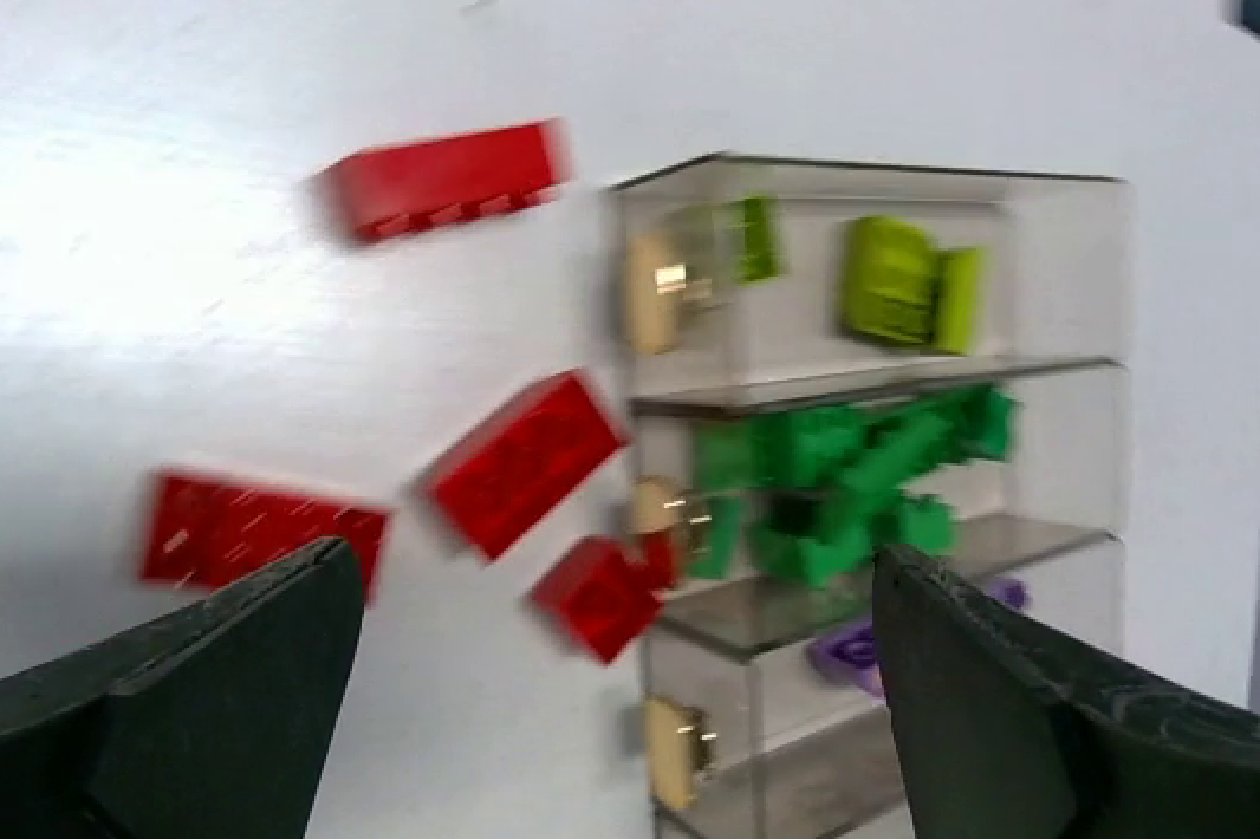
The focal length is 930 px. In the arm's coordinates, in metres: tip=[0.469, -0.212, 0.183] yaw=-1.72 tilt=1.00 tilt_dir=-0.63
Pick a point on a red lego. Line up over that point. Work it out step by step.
Red lego: pixel (419, 187)
Going straight down, the gripper lands at: (335, 498)
Error right in the picture ≈ 0.020 m
Error up in the picture ≈ 0.089 m
Picture right, in the arm's axes = (cos(yaw), sin(yaw)) = (cos(-1.72), sin(-1.72)) = (-0.149, -0.989)
Picture up, in the arm's axes = (-sin(yaw), cos(yaw)) = (0.989, -0.149)
Move = error right * picture right + error up * picture up = 0.020 * (-0.149, -0.989) + 0.089 * (0.989, -0.149) = (0.085, -0.033) m
Goal = tip + move = (0.469, -0.212) + (0.085, -0.033) = (0.554, -0.245) m
Distance to move = sqrt(0.085^2 + (-0.033)^2) = 0.091 m
Lined up before moving (within 0.02 m)? 0.091 >= 0.02, so no
